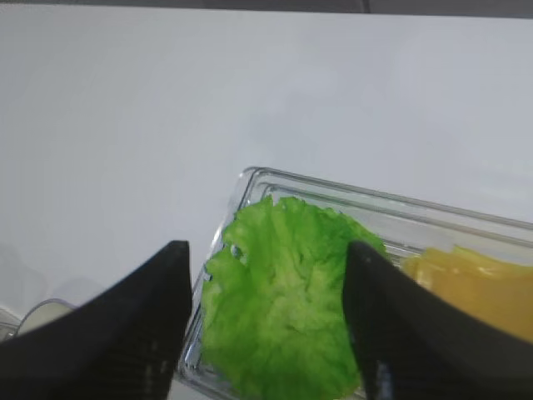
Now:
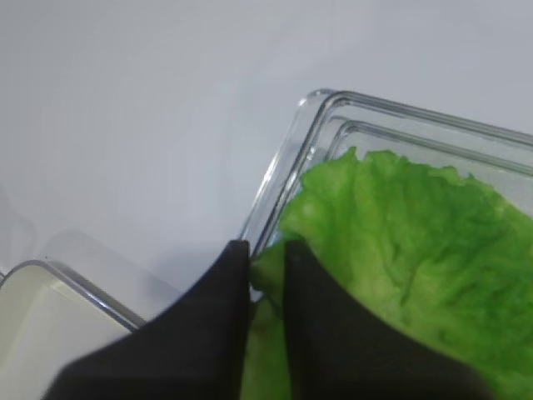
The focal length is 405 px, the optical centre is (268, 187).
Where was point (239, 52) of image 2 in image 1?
[198, 143]
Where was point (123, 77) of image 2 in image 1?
[114, 162]
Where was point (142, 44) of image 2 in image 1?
[128, 139]
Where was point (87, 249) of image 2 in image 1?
[90, 288]
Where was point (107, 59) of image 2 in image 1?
[101, 151]
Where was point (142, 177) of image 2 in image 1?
[131, 232]
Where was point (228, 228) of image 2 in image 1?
[195, 261]
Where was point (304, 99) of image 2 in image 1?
[242, 173]
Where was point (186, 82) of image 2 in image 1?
[161, 164]
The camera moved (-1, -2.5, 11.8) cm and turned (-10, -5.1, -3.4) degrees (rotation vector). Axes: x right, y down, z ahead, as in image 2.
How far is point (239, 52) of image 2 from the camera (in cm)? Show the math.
Same point in image 1: (198, 143)
Lens distortion: small
Without the rotation = (198, 143) rotated by (10, 5.1, 3.4) degrees = (238, 67)
Disparity in y = 67 − 52 = 15 px
Pixels from centre = 67 − 187 = -120 px
Depth = (focal length × move down − pixels from centre × move ahead) / disparity = (405 × (-2.5) − (-120) × 11.8) / 15 = (-1012.5 − (-1416)) / 15 = 403.5 / 15 = 26.9 cm
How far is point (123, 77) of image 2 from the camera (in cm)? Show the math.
Same point in image 1: (114, 162)
Lens distortion: small
Without the rotation = (114, 162) rotated by (10, 5.1, 3.4) degrees = (154, 83)
Disparity in x = 154 − 123 = 31 px
Pixels from centre = 154 − 268 = -114 px
Depth = (focal length × move right − pixels from centre × move ahead) / disparity = (405 × (-1) − (-114) × 11.8) / 31 = (-405 − (-1345.2)) / 31 = 940.2 / 31 = 30.3 cm
